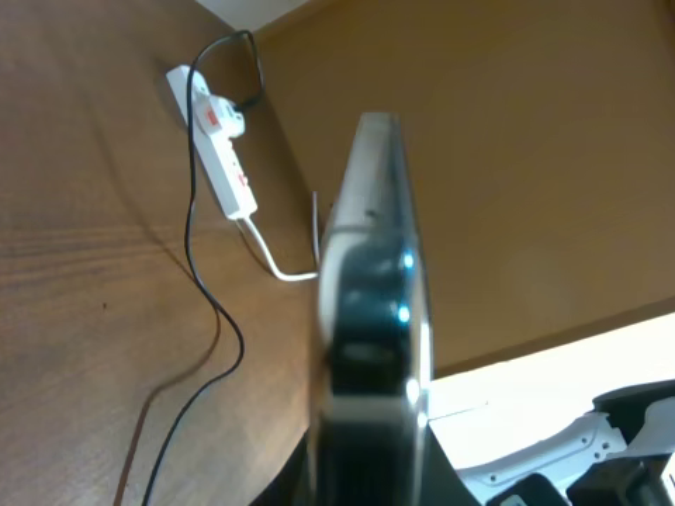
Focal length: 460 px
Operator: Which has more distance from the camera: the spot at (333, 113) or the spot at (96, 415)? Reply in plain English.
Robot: The spot at (333, 113) is the more distant one.
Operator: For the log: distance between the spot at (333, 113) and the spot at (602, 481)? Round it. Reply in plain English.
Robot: I'd say 84 centimetres.
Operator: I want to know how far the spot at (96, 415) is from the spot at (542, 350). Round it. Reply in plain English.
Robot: Close to 81 centimetres.
